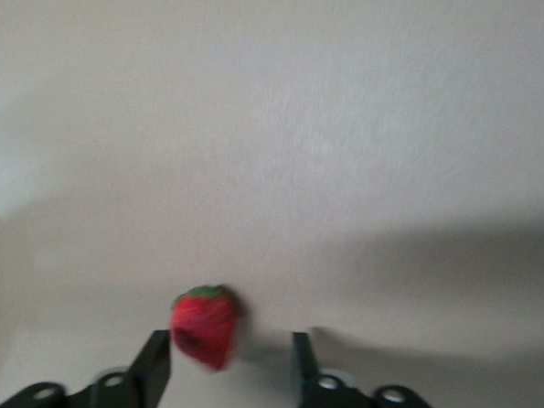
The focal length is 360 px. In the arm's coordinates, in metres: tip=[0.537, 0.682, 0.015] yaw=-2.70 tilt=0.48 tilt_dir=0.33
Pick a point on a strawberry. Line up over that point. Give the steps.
Strawberry: pixel (205, 313)
Spot straight below the gripper: (241, 343)
Gap right in the image ~ -0.012 m
Gap up in the image ~ 0.018 m
Image right, in the arm's axes = (cos(yaw), sin(yaw)) = (cos(-2.70), sin(-2.70)) = (-0.904, -0.427)
Image up, in the arm's axes = (-sin(yaw), cos(yaw)) = (0.427, -0.904)
Move = gap right * image right + gap up * image up = -0.012 * (-0.904, -0.427) + 0.018 * (0.427, -0.904) = (0.019, -0.011) m
Target = tip + move = (0.537, 0.682) + (0.019, -0.011) = (0.556, 0.671) m
Distance to move = sqrt(0.019**2 + (-0.011)**2) = 0.022 m
Lined up already (within 0.02 m)? 0.022 >= 0.02, so no
